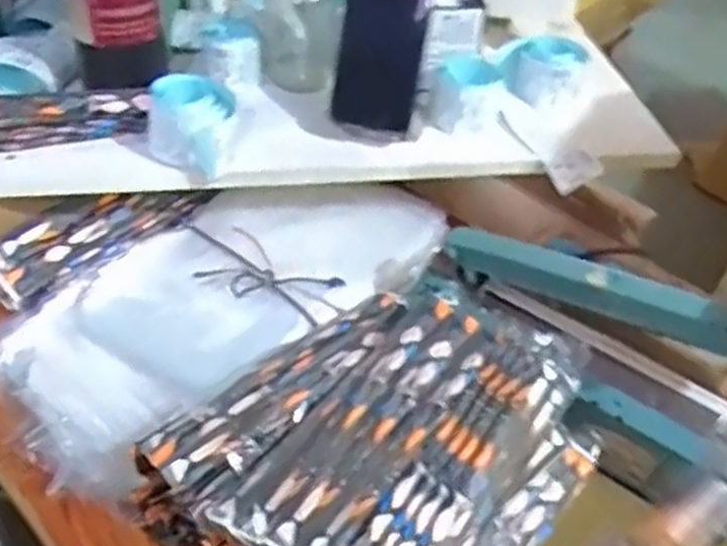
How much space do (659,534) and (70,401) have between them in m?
0.504

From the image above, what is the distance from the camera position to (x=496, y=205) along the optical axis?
0.814 meters

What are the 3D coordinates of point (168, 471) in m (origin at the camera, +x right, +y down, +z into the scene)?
(-0.130, 0.132, 0.546)

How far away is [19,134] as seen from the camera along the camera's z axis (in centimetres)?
72.2

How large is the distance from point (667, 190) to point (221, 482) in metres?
1.608

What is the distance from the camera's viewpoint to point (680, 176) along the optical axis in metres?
1.856

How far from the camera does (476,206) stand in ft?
2.668

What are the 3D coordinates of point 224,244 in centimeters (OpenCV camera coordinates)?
(-12.6, -2.6, 73.9)

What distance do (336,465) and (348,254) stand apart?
25.1cm

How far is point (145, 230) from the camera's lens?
2.500 feet

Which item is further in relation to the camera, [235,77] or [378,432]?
[235,77]

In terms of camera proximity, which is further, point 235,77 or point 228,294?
point 235,77

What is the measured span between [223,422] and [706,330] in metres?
0.336

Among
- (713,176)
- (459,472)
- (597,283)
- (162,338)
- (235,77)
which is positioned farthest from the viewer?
(713,176)

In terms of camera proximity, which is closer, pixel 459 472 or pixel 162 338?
pixel 459 472

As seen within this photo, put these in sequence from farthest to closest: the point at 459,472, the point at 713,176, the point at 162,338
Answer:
1. the point at 713,176
2. the point at 162,338
3. the point at 459,472

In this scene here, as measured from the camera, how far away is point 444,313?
2.069 ft

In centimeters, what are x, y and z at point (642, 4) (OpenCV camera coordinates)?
(67.6, -65.0, 192.1)

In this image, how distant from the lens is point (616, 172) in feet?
2.463

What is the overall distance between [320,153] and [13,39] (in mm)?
318

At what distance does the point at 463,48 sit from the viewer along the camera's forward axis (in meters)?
0.801

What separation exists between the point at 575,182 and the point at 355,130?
20.8cm

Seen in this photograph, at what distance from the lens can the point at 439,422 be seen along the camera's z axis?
55.9cm
